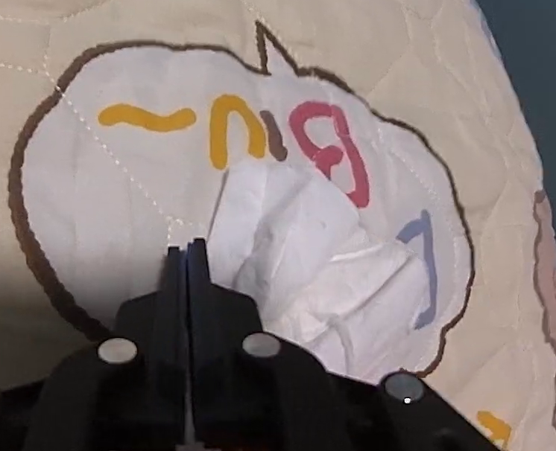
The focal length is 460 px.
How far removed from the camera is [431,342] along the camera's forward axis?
0.608 ft

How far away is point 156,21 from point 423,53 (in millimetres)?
158

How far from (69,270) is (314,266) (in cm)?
6.8

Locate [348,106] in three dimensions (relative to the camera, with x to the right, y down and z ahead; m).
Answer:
(0.031, -0.050, 0.190)

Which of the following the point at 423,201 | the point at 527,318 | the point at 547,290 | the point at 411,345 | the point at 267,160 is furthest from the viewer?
the point at 547,290

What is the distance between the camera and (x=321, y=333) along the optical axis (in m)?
0.127

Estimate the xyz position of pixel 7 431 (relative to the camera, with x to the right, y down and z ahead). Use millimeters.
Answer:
(-43, 38, 63)

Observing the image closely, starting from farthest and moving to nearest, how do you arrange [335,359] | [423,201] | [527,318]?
[527,318]
[423,201]
[335,359]

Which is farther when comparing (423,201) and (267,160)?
(423,201)

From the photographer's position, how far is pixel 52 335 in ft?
0.347

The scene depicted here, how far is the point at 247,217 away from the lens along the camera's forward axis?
0.455ft

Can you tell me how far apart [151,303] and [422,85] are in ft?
0.616

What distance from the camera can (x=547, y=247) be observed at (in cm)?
27.4

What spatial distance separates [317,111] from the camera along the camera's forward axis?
0.586 feet

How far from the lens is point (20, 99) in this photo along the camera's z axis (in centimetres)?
11.3

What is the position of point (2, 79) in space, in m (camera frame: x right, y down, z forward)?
(-0.079, -0.041, 0.110)

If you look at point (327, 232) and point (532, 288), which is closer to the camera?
point (327, 232)

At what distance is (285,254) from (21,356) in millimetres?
77

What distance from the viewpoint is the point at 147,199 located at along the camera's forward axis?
12.9 centimetres

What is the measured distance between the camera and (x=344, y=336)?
0.426 feet

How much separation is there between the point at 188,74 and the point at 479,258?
0.546ft

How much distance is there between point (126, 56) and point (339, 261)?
94 millimetres

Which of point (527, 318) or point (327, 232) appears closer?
point (327, 232)
